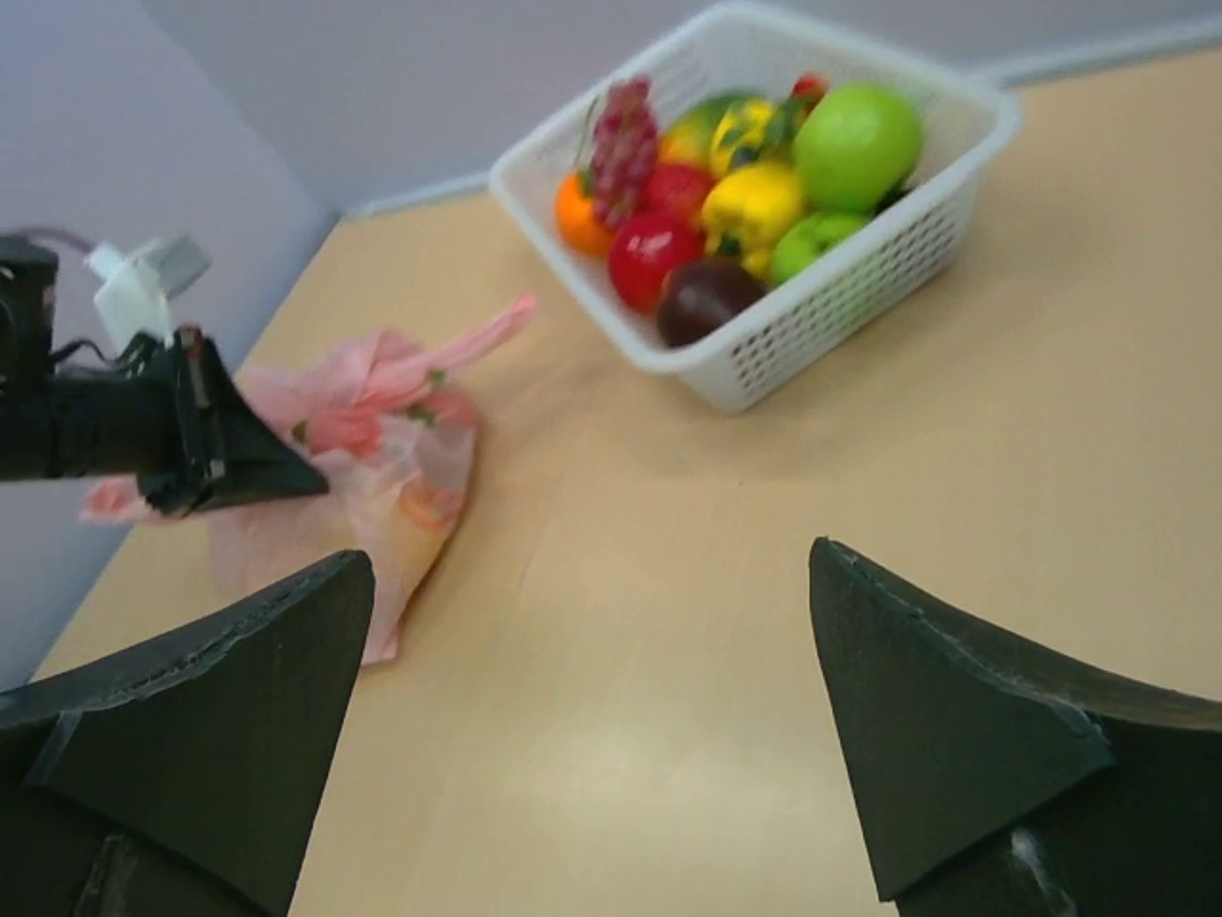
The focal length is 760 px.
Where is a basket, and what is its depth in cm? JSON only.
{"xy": [757, 46], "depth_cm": 61.0}
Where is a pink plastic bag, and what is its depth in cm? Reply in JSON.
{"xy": [379, 419], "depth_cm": 52.2}
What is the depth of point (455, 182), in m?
0.889
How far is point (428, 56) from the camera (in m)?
0.756
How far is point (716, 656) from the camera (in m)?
0.417
